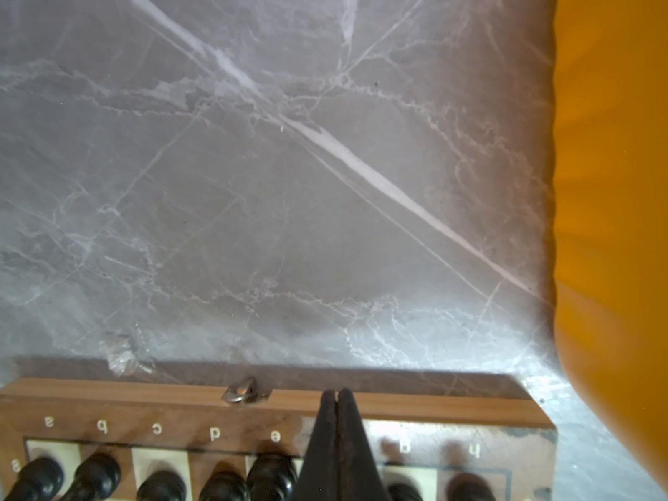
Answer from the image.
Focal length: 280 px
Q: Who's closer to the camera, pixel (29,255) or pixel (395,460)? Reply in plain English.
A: Of pixel (29,255) and pixel (395,460), the shallower in depth is pixel (395,460).
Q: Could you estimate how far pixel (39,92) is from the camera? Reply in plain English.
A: Pixel (39,92) lies at roughly 11.8 centimetres from the camera.
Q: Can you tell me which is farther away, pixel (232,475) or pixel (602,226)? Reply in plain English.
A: Of pixel (232,475) and pixel (602,226), the one sitting further away is pixel (232,475).
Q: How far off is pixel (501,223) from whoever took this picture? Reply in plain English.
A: The depth at pixel (501,223) is 10.5 centimetres.
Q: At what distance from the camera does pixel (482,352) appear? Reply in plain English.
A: The distance from the camera to pixel (482,352) is 11.4 centimetres.
